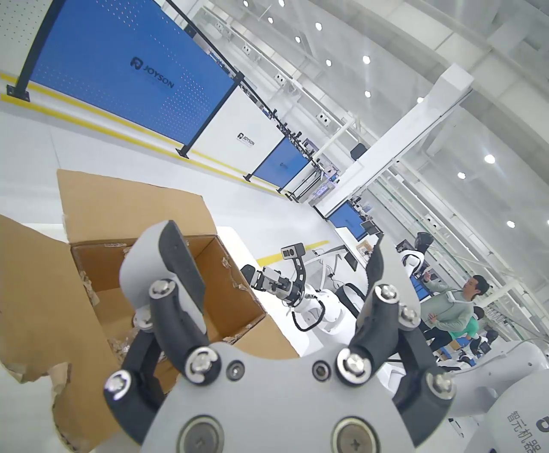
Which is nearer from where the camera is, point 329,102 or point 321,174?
point 321,174

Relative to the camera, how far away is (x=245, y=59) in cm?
785.7

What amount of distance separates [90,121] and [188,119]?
0.906 m

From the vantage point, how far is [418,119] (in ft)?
19.002

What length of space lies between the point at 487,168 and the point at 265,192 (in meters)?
7.421

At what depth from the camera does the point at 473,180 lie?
6.926m

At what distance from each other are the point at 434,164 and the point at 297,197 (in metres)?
5.873

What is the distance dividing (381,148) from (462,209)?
4.160 meters

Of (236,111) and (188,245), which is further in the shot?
(236,111)

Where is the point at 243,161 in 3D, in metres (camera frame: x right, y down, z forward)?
(-0.603, -1.093, 3.410)

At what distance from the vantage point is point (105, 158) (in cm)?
150.3

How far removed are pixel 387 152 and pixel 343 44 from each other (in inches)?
193.75

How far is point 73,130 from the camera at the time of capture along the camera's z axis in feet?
4.666

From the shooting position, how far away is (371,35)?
6551 mm

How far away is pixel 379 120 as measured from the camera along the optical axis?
25.798 ft

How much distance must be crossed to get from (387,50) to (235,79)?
24.211 feet

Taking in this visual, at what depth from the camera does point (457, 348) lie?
3.938 meters

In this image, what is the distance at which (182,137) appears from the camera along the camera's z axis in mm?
2365

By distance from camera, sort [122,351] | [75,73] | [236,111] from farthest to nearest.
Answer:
[236,111] > [75,73] > [122,351]

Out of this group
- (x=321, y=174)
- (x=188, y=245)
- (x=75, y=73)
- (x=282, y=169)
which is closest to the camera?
(x=188, y=245)

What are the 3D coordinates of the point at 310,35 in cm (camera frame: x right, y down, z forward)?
(121.7, -763.8, 779.9)

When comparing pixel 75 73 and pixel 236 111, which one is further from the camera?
pixel 236 111

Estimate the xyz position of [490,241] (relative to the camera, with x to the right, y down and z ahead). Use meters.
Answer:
(7.442, 0.514, 6.756)
